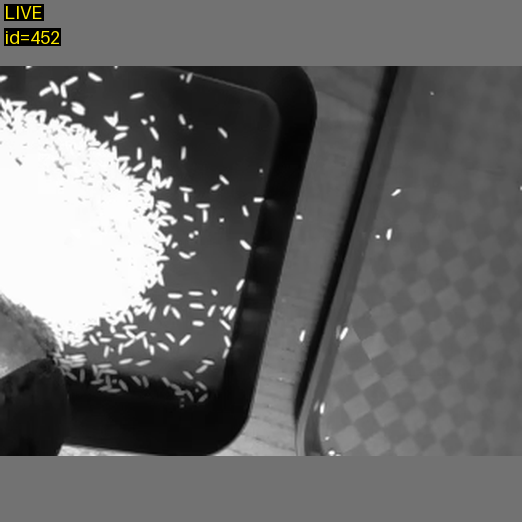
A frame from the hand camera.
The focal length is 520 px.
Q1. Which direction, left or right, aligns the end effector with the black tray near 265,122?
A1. Left, judging by the image.

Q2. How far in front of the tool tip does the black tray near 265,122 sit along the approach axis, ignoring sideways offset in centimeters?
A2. 19.5 cm forward.

